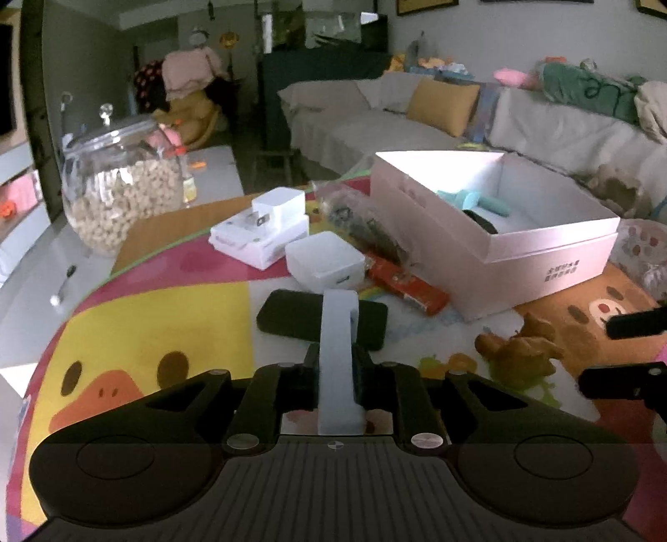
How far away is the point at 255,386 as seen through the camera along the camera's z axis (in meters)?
0.085

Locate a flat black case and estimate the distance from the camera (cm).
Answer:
(292,319), 20.7 cm

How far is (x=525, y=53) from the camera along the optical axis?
96.3 centimetres

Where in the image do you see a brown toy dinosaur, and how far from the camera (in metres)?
(521, 350), 0.147 metres

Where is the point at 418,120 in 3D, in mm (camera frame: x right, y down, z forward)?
(413, -761, 1362)

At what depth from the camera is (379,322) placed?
0.662 feet

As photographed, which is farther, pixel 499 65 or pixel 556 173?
pixel 499 65

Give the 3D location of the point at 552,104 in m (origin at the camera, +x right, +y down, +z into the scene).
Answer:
(0.777, -0.608, 0.781)

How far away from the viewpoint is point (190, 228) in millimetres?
343

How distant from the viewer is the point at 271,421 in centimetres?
6.8

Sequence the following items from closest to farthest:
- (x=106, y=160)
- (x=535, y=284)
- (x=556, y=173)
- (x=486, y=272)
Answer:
(x=486, y=272)
(x=535, y=284)
(x=106, y=160)
(x=556, y=173)

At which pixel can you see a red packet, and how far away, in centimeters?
(409, 288), 22.5 centimeters

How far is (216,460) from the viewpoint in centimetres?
5.1

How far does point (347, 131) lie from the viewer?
4.053 feet

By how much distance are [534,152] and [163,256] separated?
47.05 inches

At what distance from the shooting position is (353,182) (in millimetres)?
429

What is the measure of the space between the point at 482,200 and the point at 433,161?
0.083 meters

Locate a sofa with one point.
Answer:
(375, 131)

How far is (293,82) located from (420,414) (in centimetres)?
225.7

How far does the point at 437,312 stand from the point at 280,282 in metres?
0.122

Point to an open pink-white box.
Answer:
[492,234]

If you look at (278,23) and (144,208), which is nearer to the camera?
(144,208)

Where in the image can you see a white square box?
(325,267)
